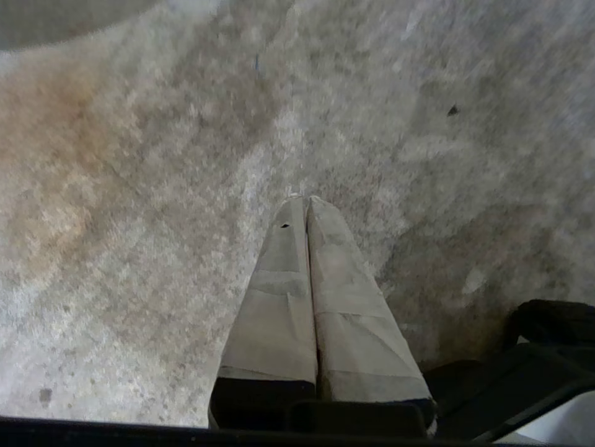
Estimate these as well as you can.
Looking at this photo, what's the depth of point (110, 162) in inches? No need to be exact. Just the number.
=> 20
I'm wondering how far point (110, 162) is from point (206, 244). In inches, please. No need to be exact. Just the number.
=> 6
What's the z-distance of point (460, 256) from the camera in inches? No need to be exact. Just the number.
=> 21
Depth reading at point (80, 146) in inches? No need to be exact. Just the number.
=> 19
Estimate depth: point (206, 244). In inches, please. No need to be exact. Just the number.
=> 20
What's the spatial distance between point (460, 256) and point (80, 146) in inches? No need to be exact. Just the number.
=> 20
